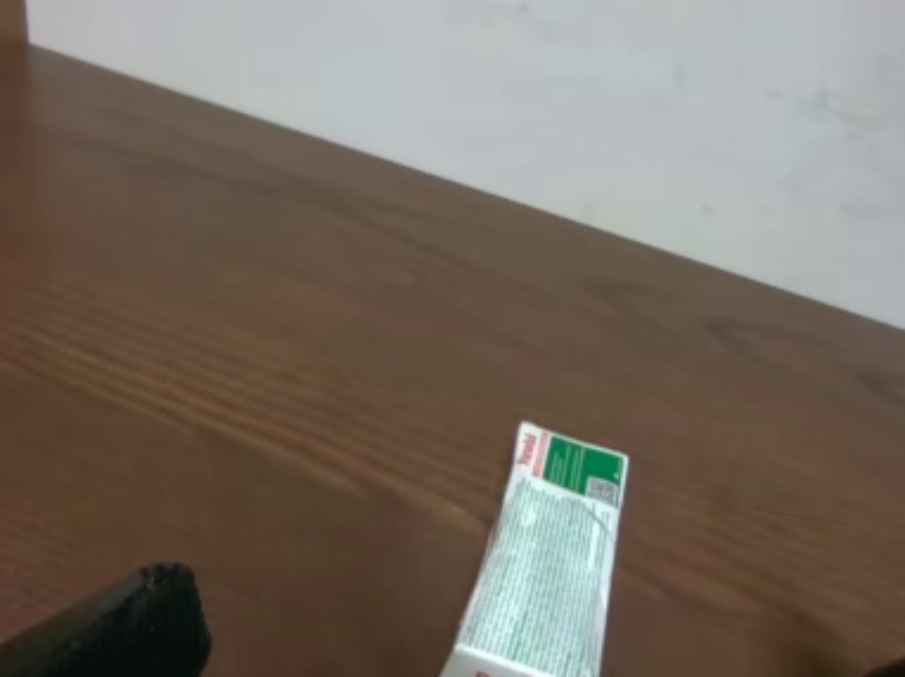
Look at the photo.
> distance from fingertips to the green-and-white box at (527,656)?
That's about 17.2 cm.
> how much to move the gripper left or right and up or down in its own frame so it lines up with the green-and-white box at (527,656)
Move 0.8 cm left and 13.5 cm down.
